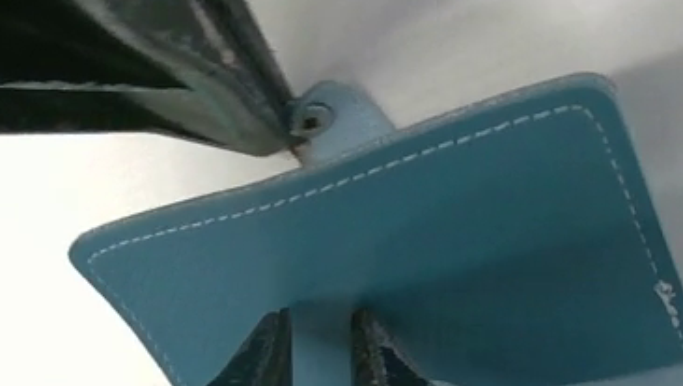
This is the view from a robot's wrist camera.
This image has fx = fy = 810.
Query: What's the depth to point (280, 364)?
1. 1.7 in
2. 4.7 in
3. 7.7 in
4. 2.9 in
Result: 2
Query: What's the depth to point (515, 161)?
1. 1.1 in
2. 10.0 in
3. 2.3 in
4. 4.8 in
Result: 4
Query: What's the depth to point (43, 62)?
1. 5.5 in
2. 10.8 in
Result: 1
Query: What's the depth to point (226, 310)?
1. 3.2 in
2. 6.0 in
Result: 2
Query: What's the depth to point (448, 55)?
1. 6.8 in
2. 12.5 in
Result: 1
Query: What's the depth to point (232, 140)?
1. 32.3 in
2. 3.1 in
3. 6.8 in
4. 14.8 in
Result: 3
